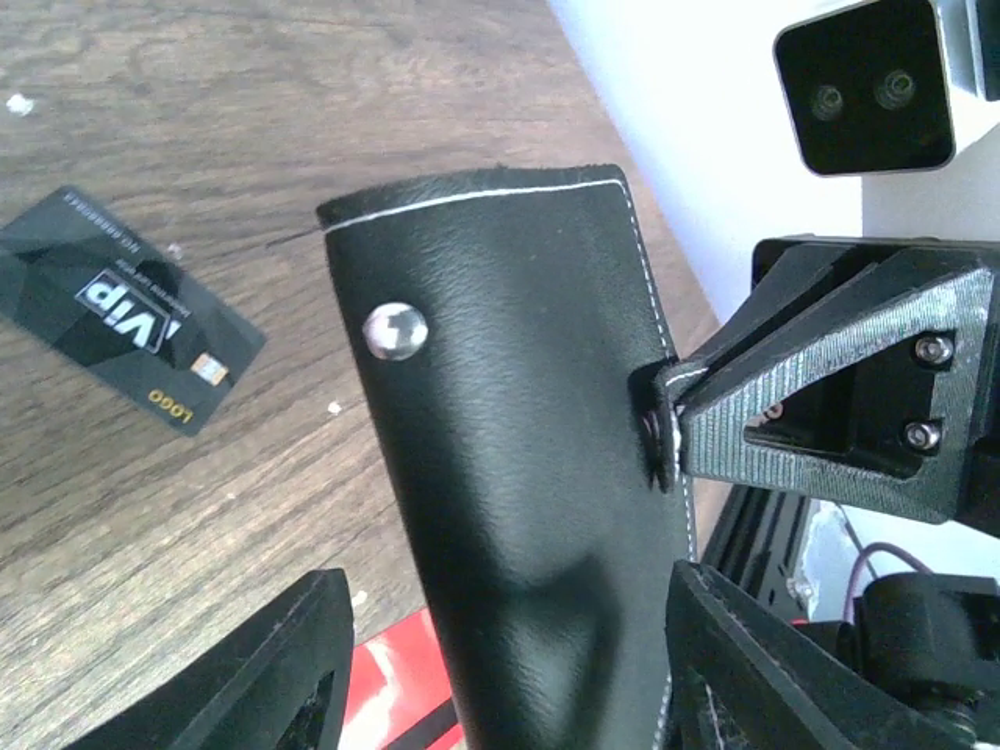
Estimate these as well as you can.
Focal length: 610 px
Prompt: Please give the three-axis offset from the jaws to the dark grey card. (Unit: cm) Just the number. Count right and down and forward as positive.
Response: (-13.2, -0.3, +13.2)

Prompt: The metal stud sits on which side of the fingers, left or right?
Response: left

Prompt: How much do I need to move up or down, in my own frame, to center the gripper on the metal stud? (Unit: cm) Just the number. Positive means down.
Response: -4.1

